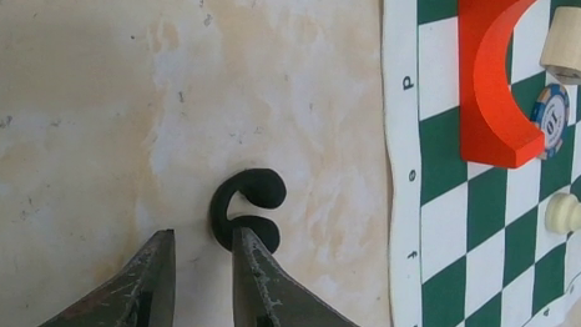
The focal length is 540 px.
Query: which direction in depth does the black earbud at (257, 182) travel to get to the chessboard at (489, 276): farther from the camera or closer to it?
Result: Farther
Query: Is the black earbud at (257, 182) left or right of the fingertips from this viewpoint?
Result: Right
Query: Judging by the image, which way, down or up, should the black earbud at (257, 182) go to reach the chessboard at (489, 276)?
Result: Down
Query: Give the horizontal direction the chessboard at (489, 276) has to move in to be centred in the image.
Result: Left
